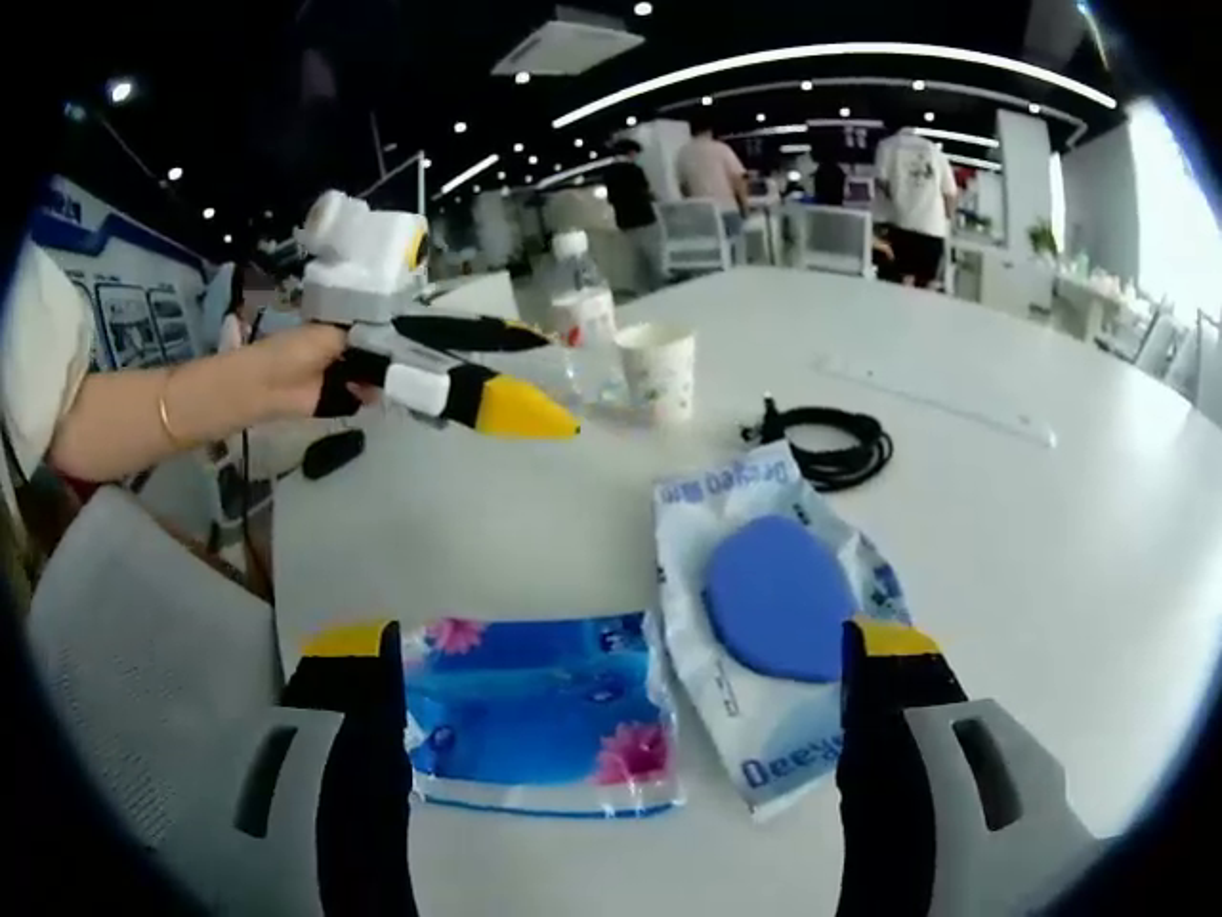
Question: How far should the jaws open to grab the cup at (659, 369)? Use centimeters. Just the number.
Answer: 5.9

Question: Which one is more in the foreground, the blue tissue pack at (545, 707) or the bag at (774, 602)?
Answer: blue tissue pack

